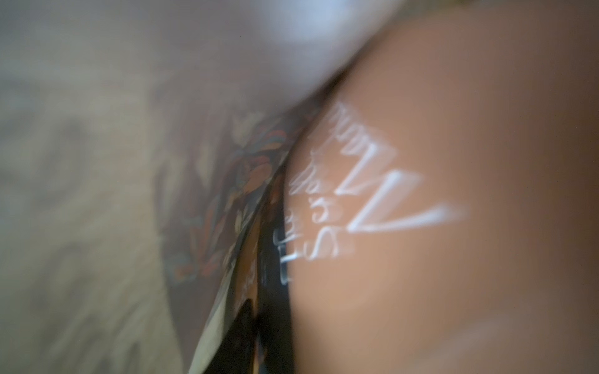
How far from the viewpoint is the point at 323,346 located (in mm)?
73

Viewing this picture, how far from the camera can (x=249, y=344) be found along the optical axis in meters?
0.076

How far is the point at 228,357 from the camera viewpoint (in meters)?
0.062

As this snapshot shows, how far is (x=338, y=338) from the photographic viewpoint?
68 millimetres
